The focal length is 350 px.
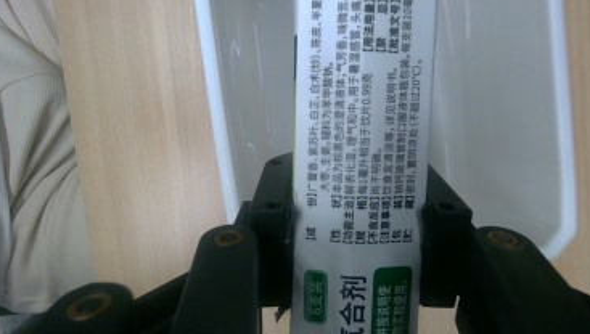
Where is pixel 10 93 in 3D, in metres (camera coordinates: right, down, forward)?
(-0.265, -0.068, 0.334)

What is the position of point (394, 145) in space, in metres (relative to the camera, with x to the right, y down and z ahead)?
(0.022, -0.005, 0.077)

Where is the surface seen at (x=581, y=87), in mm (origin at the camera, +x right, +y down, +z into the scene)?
(246, -68, 288)

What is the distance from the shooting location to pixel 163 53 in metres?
0.297

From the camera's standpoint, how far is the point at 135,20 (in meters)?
0.296

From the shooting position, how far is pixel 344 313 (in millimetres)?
78

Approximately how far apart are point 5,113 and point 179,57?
18.1cm

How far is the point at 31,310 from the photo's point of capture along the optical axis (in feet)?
1.212

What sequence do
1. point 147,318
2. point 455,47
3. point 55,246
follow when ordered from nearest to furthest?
point 147,318, point 455,47, point 55,246

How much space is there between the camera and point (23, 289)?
35.3 cm

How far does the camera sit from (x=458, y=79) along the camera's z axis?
0.951 feet

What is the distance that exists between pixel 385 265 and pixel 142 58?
0.289m

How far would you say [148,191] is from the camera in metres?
0.303

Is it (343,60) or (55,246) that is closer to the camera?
(343,60)

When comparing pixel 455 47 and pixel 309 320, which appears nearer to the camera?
pixel 309 320

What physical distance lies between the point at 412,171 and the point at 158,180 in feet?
0.873

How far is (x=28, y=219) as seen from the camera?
0.337 meters

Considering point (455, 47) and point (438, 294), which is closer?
point (438, 294)

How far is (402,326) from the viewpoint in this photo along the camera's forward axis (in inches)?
3.10

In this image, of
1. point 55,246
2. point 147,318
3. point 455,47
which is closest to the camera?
point 147,318

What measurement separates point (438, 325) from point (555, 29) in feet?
0.906

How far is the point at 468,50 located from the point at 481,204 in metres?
0.133

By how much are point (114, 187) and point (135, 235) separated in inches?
1.78
